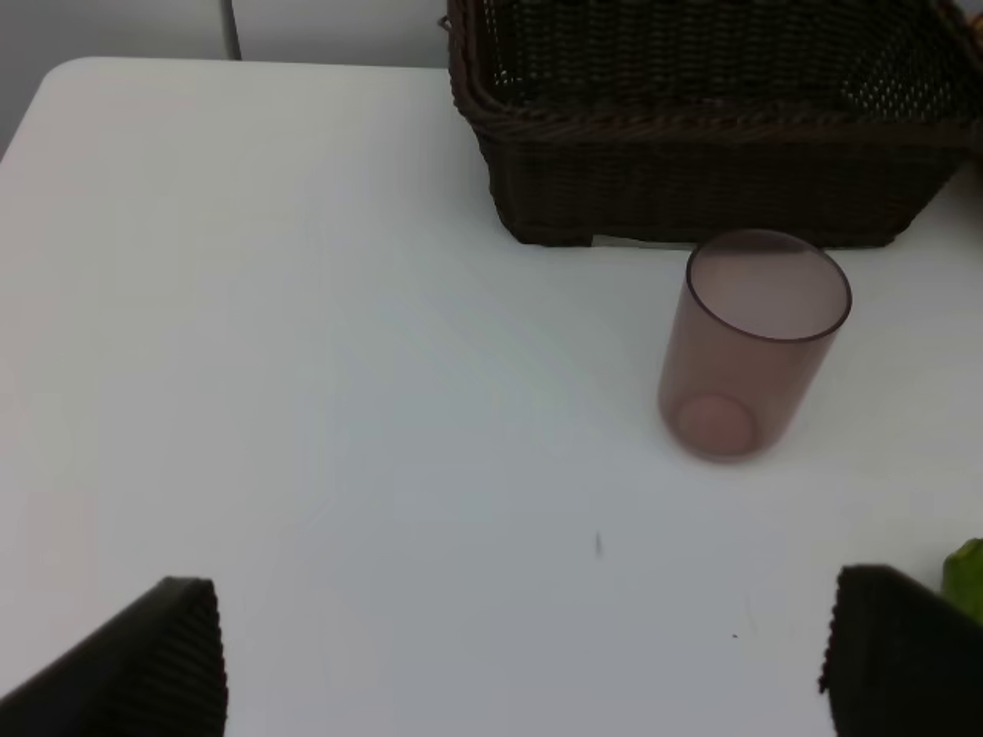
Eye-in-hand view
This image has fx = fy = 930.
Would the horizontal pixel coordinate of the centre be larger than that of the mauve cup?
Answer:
No
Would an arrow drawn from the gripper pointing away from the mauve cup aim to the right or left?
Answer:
Left
